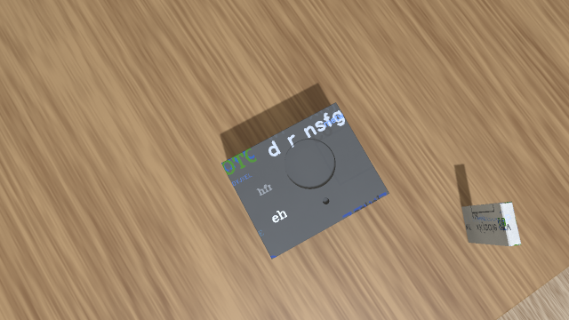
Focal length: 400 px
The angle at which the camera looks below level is 81 deg.
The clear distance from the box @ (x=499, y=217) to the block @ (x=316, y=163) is 3 in.
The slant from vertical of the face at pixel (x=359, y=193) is 90 deg.
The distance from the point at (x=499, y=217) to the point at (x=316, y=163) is 6 in.
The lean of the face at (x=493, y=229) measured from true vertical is 0 deg.
